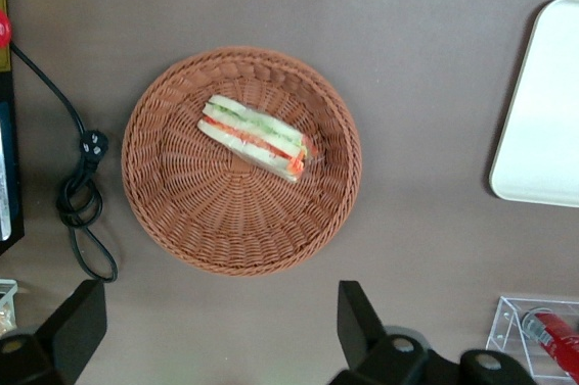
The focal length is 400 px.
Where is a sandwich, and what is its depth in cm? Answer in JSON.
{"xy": [256, 137], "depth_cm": 43.2}
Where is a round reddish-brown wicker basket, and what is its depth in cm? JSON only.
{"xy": [221, 227], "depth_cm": 55.1}
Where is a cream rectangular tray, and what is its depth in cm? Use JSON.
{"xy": [543, 124], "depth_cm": 52.5}
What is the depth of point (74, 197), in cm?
55.1
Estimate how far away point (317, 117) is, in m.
0.502
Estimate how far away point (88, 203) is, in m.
0.543
